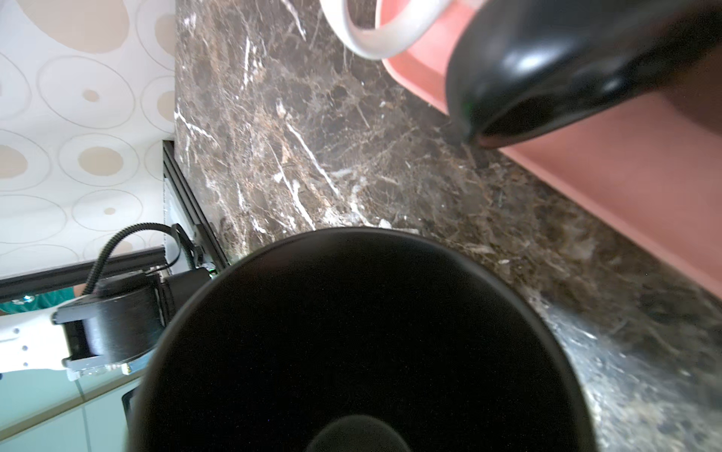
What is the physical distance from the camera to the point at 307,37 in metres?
0.18

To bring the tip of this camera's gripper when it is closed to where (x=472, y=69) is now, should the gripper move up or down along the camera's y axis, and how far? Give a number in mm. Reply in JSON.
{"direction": "up", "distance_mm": 76}

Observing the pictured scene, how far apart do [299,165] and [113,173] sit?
1.619 feet

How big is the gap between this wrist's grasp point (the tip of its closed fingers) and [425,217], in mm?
80

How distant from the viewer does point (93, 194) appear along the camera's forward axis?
47.7cm

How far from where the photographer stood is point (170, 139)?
50.3 cm

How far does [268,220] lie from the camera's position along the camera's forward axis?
0.26 meters

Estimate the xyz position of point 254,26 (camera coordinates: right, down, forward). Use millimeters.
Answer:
(-95, -164, 225)

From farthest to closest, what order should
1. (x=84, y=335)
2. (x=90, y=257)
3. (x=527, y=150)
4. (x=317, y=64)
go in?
(x=90, y=257)
(x=84, y=335)
(x=317, y=64)
(x=527, y=150)

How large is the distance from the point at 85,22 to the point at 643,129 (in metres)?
0.59

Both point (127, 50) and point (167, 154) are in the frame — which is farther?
point (167, 154)

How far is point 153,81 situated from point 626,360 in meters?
0.63

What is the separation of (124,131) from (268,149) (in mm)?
403

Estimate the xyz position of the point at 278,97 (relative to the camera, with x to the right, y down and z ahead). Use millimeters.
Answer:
(-71, -102, 217)

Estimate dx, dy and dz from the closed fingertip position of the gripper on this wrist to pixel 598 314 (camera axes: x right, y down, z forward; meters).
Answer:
(0.093, -0.017, 0.004)

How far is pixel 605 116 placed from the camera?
0.282 ft

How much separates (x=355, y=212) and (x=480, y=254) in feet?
0.28

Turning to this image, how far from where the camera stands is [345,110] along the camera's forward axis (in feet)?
0.55

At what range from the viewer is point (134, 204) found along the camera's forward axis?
0.54 meters

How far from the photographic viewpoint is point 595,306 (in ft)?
0.32

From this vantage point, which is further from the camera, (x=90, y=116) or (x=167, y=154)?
(x=167, y=154)

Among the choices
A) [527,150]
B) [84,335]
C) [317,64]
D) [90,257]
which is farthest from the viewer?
[90,257]

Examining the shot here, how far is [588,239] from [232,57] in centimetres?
32.1

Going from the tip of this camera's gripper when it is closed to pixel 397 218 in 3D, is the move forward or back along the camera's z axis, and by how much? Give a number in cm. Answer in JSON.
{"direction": "forward", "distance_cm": 6.0}

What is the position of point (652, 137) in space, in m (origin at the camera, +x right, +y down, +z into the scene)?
(0.093, -0.026, 0.080)

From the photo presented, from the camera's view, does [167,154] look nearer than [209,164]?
No

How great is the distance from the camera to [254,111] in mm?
247
